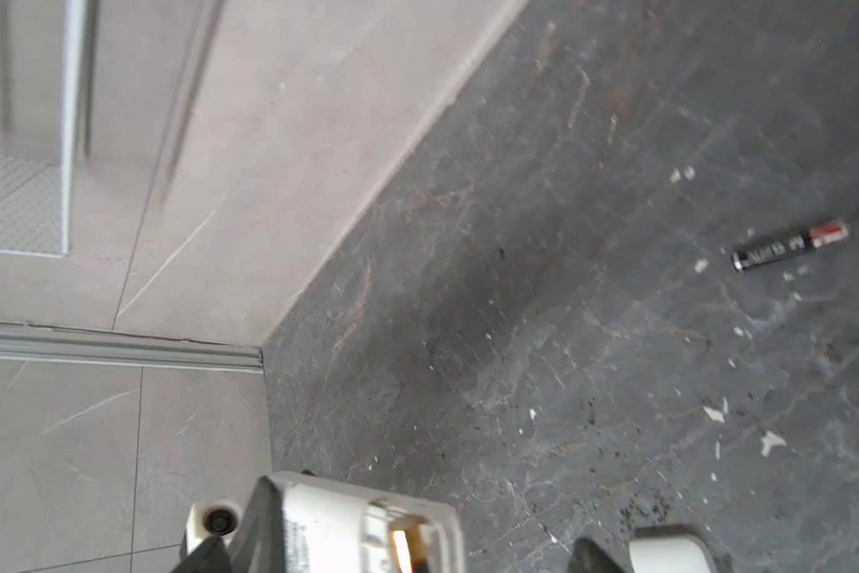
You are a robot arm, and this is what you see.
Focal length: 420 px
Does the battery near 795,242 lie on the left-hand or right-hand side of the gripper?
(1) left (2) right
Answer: 2
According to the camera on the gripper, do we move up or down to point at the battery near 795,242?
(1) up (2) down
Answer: 1
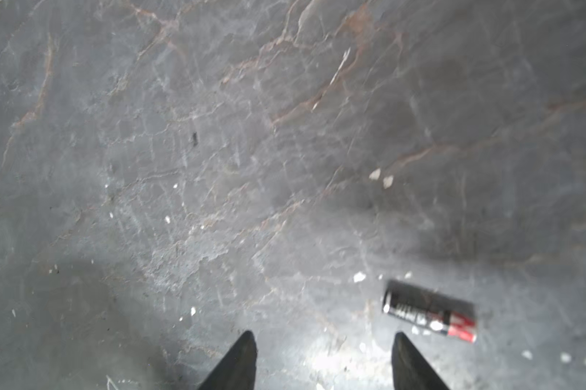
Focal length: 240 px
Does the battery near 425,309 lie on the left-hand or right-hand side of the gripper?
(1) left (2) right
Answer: 2
